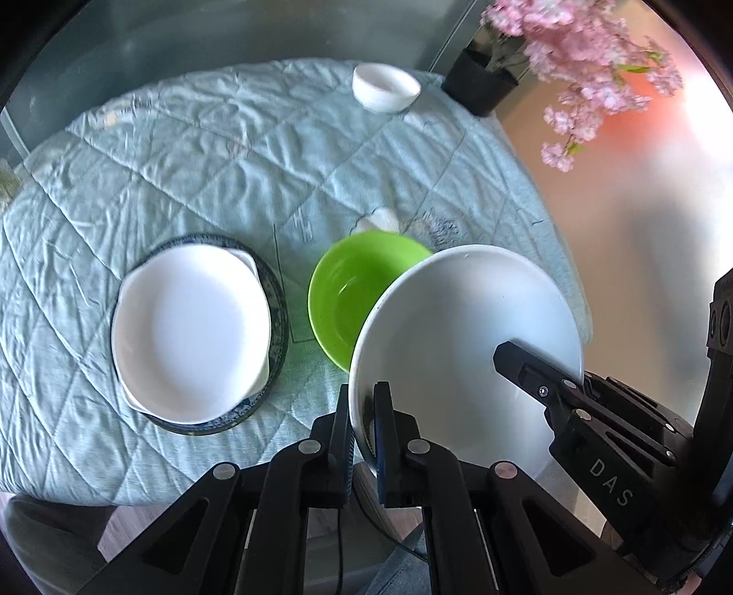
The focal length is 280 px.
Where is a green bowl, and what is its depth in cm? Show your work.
Location: (358, 293)
Opposite edges: (316, 340), (394, 231)
Size in pixels = √((394 − 316)² + (340 − 231)²) = 134 px
True size ≈ 11.3 cm
Depth = focal length × true size ÷ size in pixels = 280 × 11.3 ÷ 134 = 23.6 cm
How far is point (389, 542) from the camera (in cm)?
25.6
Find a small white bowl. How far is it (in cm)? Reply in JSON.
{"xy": [387, 87], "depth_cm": 32.6}
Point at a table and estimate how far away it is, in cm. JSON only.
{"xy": [257, 160], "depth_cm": 27.6}
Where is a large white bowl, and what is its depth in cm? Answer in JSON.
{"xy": [463, 348], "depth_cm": 13.7}
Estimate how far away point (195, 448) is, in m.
0.201
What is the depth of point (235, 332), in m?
0.225
